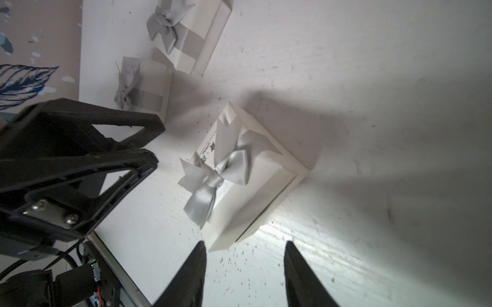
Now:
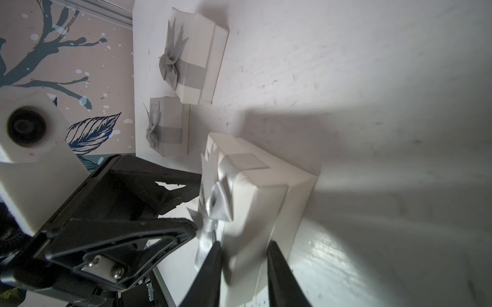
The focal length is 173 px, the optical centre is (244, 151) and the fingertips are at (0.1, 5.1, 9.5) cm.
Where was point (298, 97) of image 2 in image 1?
[294, 84]
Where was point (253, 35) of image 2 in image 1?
[258, 22]
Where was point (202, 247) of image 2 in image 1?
[199, 197]
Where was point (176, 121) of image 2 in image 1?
[157, 87]
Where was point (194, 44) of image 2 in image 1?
[199, 13]
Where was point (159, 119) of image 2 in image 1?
[138, 82]
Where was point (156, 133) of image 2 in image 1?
[132, 97]
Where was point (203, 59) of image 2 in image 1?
[203, 30]
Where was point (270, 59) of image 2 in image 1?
[272, 47]
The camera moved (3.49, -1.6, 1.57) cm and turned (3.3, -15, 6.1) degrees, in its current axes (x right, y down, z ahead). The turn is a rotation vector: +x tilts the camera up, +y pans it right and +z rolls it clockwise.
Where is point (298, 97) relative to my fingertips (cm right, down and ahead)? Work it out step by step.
In image 1: (294, 84)
Lens distortion: small
Without the rotation = (294, 84) rotated by (-3.3, 15, -6.1) degrees = (338, 81)
Parallax in x = 338 - 298 = 40 px
Pixels from centre = 338 - 244 = 94 px
Depth = (focal length * move right - pixels from centre * move ahead) / parallax = (173 * 3.49 - 94 * 1.57) / 40 = (603.77 - 147.58) / 40 = 456.19 / 40 = 11.4 cm
Right of the camera ~ 3.6 cm
Down from the camera ~ -3.4 cm
From the fingertips = (right, down, depth) - fingertips = (3.6, -3.4, 11.4) - (0.1, 5.1, 9.5) = (3.5, -8.5, 1.9) cm
Between the fingers? no
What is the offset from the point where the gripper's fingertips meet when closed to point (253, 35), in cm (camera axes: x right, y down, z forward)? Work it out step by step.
In image 1: (258, 22)
Lens distortion: small
Without the rotation = (258, 22) rotated by (-3.3, 15, -6.1) degrees = (290, 28)
Parallax in x = 290 - 253 = 37 px
Pixels from centre = 290 - 244 = 46 px
Depth = (focal length * move right - pixels from centre * move ahead) / parallax = (173 * 3.49 - 46 * 1.57) / 37 = (603.77 - 72.22) / 37 = 531.55 / 37 = 14.4 cm
Right of the camera ~ 0.8 cm
Down from the camera ~ -9.0 cm
From the fingertips = (right, down, depth) - fingertips = (0.8, -9.0, 14.4) - (0.1, 5.1, 9.5) = (0.7, -14.1, 4.9) cm
Between the fingers? no
